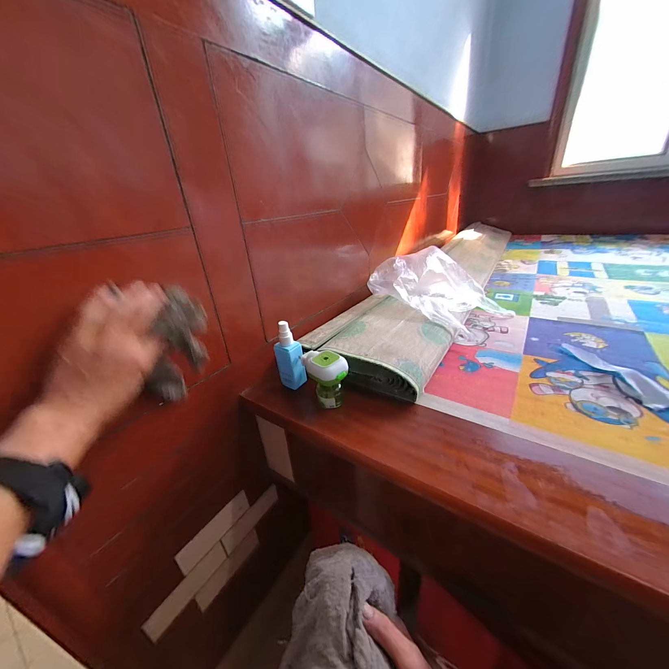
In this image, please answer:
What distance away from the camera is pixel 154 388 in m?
0.374

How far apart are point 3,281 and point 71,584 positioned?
0.358m

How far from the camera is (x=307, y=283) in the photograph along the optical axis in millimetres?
616

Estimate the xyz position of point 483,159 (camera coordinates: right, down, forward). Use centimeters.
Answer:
(87.5, -103.0, 167.2)

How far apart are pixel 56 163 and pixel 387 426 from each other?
1.562ft

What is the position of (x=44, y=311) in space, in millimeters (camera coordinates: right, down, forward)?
(-288, -23, 282)

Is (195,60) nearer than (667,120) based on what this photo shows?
Yes

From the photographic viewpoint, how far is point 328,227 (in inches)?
24.42

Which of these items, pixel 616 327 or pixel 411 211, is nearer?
pixel 616 327

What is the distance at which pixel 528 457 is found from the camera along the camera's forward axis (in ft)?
1.148

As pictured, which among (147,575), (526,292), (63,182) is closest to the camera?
(63,182)

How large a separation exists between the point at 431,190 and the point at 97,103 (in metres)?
1.213

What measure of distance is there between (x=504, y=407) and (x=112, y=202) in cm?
59.5

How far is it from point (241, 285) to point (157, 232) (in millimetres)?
141

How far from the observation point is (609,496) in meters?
0.297

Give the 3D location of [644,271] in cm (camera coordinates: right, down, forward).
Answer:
(105.5, -21.4, 96.7)

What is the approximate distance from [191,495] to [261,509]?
0.197 metres

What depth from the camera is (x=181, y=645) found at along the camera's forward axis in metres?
0.487

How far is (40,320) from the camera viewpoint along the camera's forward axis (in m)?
0.280

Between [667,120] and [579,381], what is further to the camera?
[667,120]

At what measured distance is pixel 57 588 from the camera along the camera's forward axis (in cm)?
32.9

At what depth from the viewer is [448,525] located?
15.72 inches

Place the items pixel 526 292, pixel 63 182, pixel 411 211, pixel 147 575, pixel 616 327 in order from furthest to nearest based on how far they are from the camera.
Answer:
pixel 411 211
pixel 526 292
pixel 616 327
pixel 147 575
pixel 63 182
